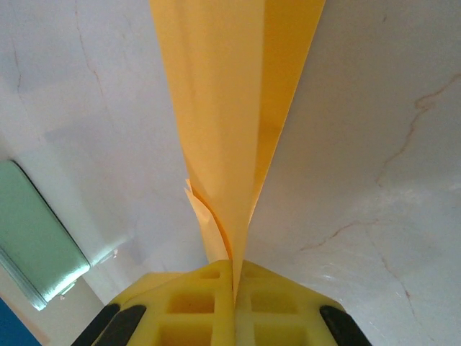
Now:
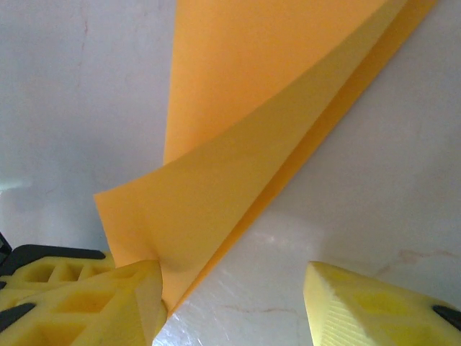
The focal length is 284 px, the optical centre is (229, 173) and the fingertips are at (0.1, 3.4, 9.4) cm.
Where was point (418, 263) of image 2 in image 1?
[437, 103]
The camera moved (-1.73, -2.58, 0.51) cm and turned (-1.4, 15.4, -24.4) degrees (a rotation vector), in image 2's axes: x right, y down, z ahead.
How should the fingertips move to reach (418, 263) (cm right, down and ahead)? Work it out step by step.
Match in image 1: (437, 103)
Lens distortion: small
Without the rotation = (437, 103) rotated by (1.4, -15.4, 24.4) degrees = (349, 171)
Shift in y = 171 − 263 = -92 px
Pixels from centre = 171 − 173 = -2 px
Depth = (focal length × move down − pixels from centre × move ahead) ÷ shift = (284 × (-2.58) − (-2) × 0.51) ÷ (-92) = (-732.72 − (-1.02)) ÷ (-92) = -731.7 ÷ (-92) = 8.0 cm
Right of the camera = (x − centre x) × depth ÷ focal length = (418 − 229) × 8.0 ÷ 284 = 5.3 cm
Down from the camera = (y − centre y) × depth ÷ focal length = (263 − 173) × 8.0 ÷ 284 = 2.5 cm
Offset = (right, down, depth) − fingertips = (5.3, 2.5, 8.0) − (0.1, 3.4, 9.4) = (5.2, -0.9, -1.4) cm
Between the fingers? no
